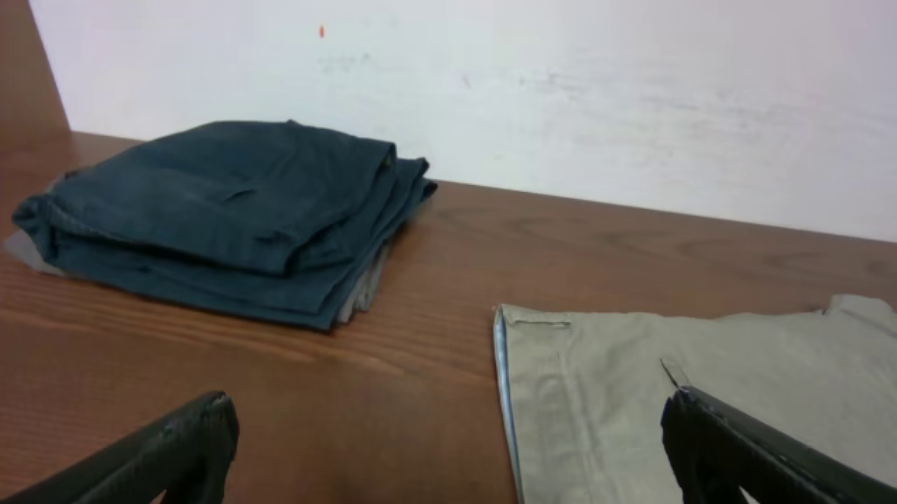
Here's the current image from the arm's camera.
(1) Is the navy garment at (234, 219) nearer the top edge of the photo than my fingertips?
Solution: yes
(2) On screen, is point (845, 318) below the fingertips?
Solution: no
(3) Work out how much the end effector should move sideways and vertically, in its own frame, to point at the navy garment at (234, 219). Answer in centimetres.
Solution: left: 17.1 centimeters, then down: 6.1 centimeters
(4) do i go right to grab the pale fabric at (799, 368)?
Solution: yes
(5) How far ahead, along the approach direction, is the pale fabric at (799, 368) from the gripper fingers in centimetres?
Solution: 19.5 centimeters
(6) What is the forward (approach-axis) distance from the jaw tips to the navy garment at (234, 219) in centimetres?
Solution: 26.0 centimeters
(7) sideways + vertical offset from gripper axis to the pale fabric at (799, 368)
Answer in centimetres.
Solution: right: 26.2 centimeters, then down: 15.5 centimeters
